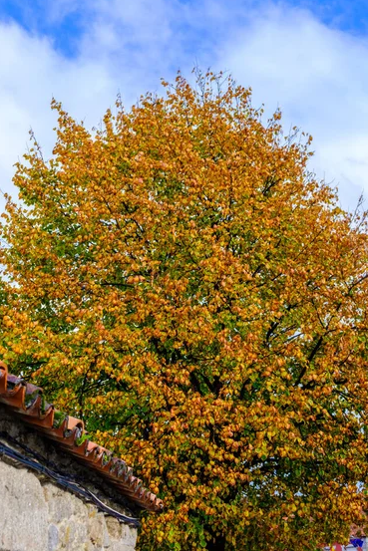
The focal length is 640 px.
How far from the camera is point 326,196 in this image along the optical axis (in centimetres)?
1658

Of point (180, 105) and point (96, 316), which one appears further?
point (180, 105)

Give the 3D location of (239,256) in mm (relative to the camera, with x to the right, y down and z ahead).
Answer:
(1267, -430, 14429)

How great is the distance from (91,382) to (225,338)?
3.25 meters

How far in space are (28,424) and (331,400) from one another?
875 centimetres

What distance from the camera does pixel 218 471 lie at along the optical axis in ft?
36.7

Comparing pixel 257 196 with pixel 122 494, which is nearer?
pixel 122 494

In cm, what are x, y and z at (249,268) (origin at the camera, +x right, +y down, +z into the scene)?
(146, -16, 1411)

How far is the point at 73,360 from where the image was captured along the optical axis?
11.7 m

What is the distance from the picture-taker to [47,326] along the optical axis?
13920mm

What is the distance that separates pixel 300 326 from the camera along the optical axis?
1254cm

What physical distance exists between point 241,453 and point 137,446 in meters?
1.91

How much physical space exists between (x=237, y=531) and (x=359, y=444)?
294 cm

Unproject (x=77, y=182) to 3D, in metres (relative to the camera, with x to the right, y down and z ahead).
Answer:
(-2.56, -2.22, 15.22)

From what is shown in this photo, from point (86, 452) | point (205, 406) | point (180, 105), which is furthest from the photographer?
point (180, 105)

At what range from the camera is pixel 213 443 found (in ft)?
37.1

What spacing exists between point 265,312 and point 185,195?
3.89 meters

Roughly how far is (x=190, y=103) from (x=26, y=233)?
20.4 ft

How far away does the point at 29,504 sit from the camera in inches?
187

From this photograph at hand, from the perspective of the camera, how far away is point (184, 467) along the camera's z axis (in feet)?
38.2

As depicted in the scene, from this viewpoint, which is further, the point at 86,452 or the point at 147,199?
the point at 147,199

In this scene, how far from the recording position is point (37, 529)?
4.87 meters

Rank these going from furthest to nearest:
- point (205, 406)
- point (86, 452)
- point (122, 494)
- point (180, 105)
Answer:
point (180, 105)
point (205, 406)
point (122, 494)
point (86, 452)
